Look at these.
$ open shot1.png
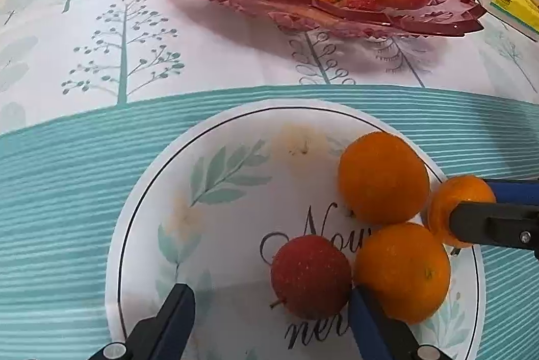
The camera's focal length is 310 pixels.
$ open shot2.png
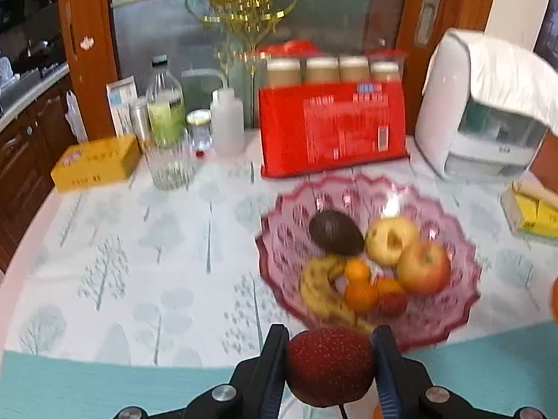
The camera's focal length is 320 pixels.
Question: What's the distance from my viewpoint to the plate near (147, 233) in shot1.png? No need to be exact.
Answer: 14 centimetres

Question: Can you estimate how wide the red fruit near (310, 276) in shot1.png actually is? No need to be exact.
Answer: 3 centimetres

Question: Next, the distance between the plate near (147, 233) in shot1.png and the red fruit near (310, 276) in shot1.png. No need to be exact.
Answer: 8 centimetres

